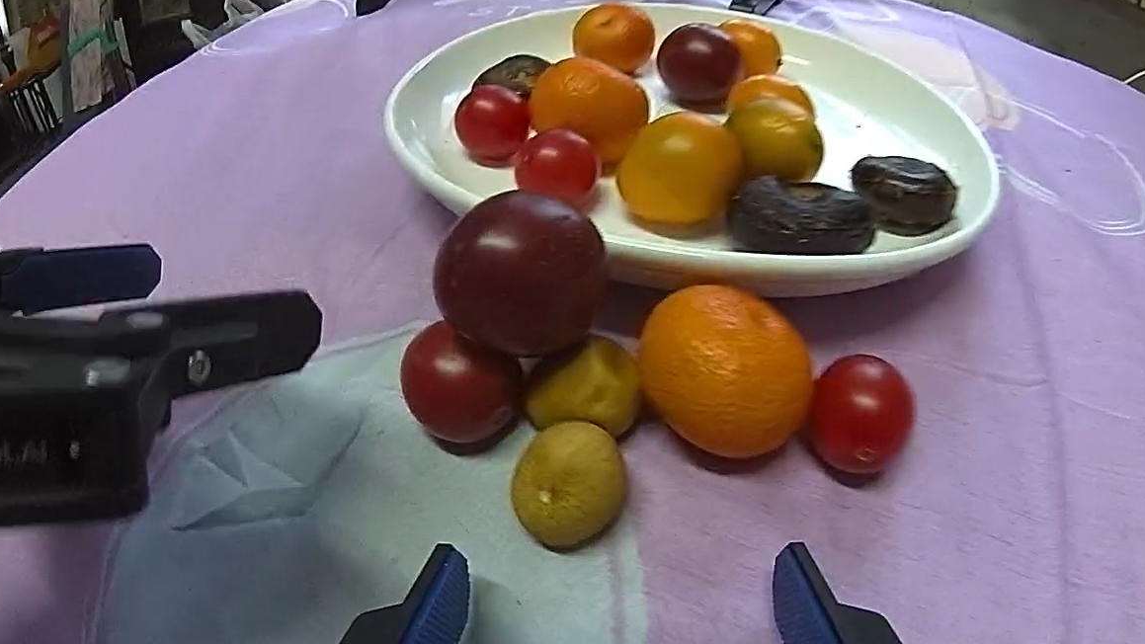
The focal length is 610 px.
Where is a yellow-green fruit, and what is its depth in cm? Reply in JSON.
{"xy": [567, 487], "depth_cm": 12.6}
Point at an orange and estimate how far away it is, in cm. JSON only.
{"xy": [726, 371], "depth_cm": 13.3}
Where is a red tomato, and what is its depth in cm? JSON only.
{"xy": [863, 407], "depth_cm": 13.6}
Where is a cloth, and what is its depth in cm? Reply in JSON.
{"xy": [1126, 496], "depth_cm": 14.0}
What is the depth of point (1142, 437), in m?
0.153
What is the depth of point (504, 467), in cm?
15.1
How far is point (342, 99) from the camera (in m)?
0.292
